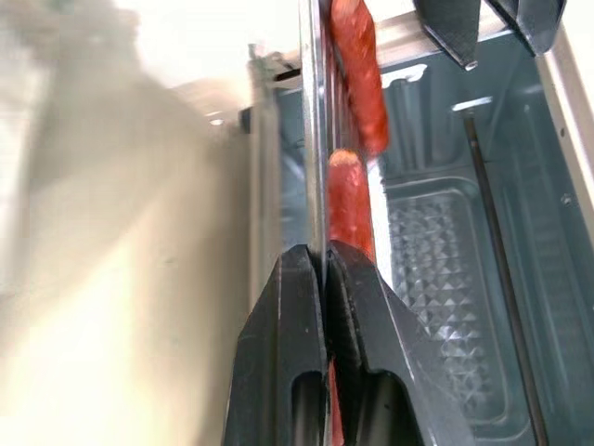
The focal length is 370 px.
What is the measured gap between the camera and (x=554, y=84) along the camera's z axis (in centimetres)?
17.3

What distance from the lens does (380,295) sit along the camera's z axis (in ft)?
0.226

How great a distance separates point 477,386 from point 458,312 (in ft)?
0.204

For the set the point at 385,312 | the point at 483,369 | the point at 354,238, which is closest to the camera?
the point at 385,312

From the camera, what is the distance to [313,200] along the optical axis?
0.298ft

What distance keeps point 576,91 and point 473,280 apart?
20.2 centimetres

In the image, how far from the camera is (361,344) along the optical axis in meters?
0.061

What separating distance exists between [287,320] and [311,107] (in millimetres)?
61

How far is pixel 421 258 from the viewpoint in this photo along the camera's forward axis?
35.2cm

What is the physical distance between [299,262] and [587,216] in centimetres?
16.1

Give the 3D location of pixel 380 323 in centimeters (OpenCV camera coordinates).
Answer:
(1.6, 1.8, 6.4)

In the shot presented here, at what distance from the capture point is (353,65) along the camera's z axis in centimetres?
12.7

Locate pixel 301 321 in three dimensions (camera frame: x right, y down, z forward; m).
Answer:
(0.002, 0.017, 0.064)

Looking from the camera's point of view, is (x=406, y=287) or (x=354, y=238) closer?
(x=354, y=238)

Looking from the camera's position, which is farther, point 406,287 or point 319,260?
point 406,287

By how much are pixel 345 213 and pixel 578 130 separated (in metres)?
0.145

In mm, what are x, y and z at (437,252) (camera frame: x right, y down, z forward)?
(139, 29, 349)

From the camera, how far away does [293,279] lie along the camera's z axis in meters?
0.074

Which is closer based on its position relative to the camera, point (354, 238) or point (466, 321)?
point (354, 238)

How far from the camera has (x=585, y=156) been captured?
0.167m

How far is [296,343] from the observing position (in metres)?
0.061

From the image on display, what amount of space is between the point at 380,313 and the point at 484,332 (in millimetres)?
305

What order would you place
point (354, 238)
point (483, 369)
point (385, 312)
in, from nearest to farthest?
1. point (385, 312)
2. point (354, 238)
3. point (483, 369)
